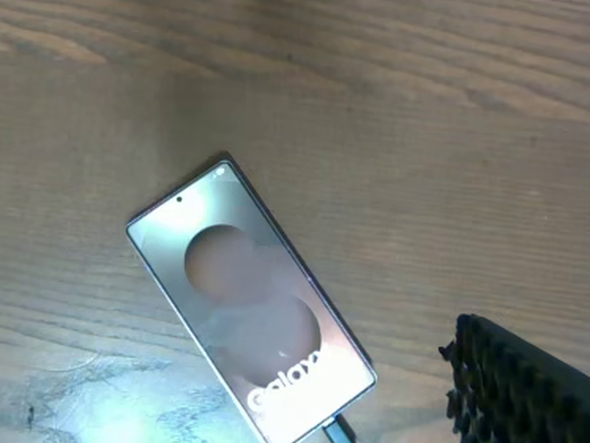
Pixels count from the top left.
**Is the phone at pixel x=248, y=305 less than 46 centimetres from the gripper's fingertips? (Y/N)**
Y.

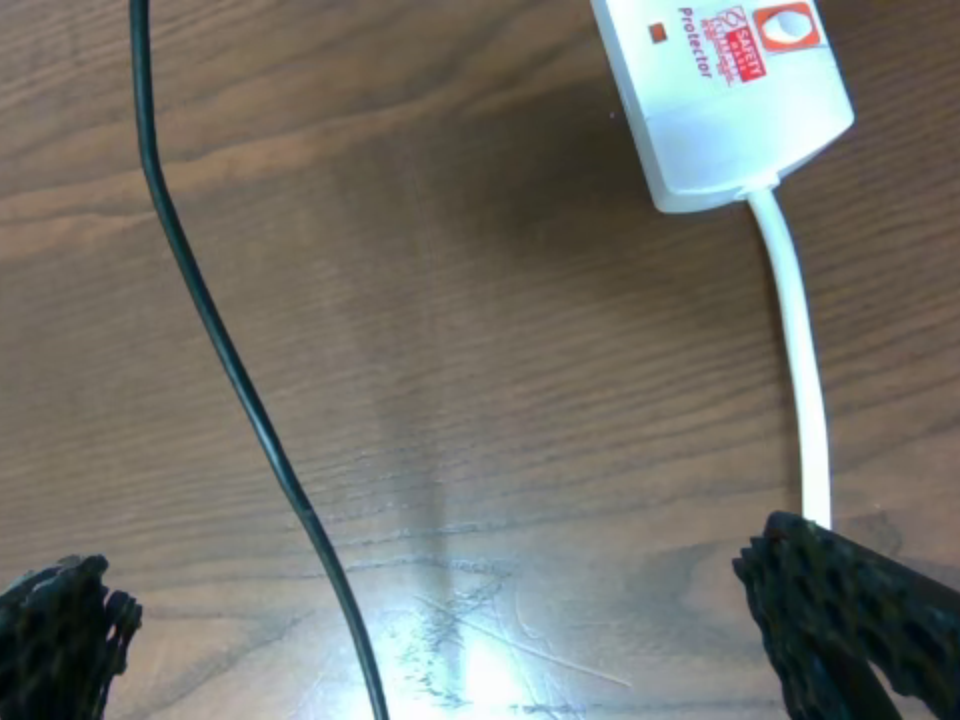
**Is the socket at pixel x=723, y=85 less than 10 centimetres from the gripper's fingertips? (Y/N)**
N.

